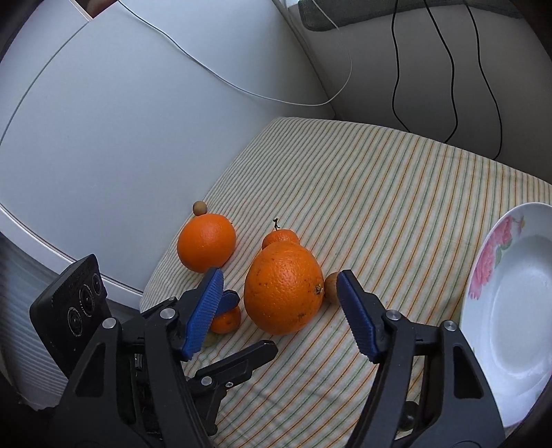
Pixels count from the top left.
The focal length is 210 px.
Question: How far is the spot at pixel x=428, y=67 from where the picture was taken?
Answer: Approximately 20.3 cm

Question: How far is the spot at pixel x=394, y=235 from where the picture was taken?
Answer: Approximately 16.9 cm

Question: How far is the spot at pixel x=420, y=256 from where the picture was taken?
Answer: Approximately 14.6 cm

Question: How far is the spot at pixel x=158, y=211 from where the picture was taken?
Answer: Approximately 32.1 cm

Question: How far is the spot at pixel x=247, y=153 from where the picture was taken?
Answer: Approximately 36.1 cm

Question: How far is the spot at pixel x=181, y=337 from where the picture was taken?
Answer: Approximately 6.3 cm

